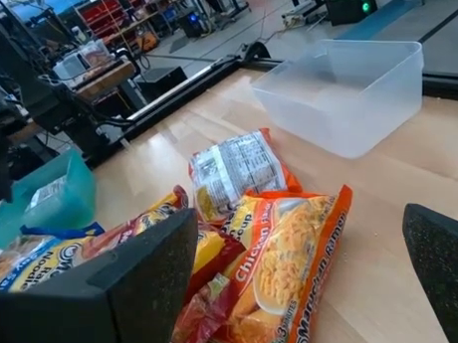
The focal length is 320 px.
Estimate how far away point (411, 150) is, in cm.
30.5
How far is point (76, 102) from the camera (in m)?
0.621
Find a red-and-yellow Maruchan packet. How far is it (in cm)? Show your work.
Location: (235, 167)
Opposite edges: (195, 194), (279, 159)
Apparent size = √((279 - 195)² + (194 - 159)²) = 91 px
True size ≈ 9.3 cm
Depth = focal length × true size / apparent size = 320 × 9.3 / 91 = 32.7 cm
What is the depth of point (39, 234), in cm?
35.2
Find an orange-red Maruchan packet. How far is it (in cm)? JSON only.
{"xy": [286, 225], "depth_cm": 23.5}
